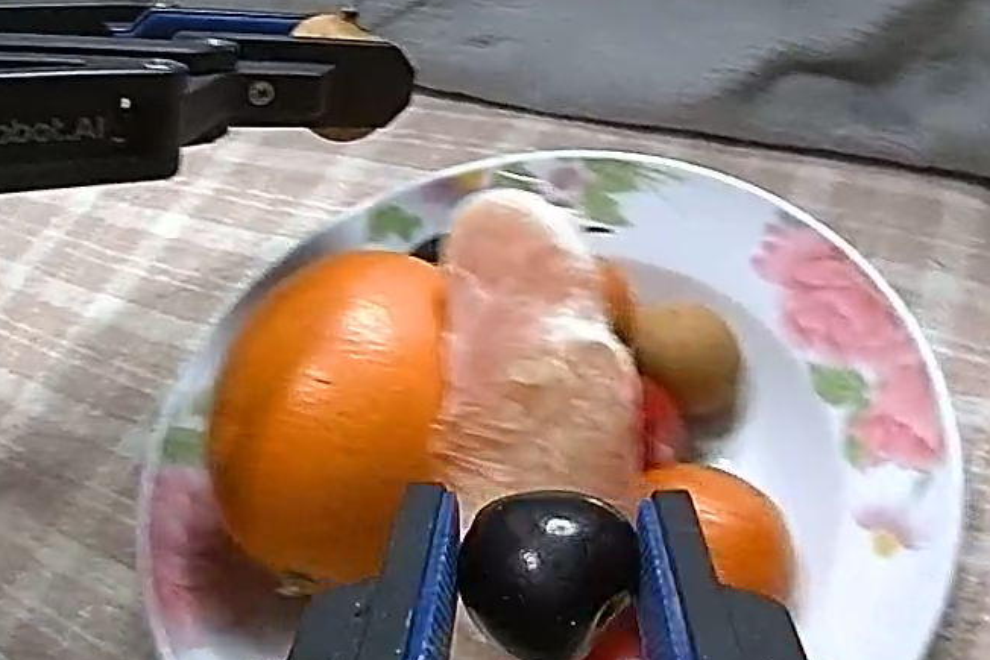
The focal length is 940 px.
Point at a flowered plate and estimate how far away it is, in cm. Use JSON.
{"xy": [846, 433], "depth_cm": 19.5}
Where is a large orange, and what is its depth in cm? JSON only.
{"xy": [331, 378], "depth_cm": 16.9}
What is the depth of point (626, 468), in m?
0.155
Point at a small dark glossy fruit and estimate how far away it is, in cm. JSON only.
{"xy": [550, 563], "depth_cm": 11.6}
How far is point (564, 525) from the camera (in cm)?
11.9
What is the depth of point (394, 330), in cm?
17.7
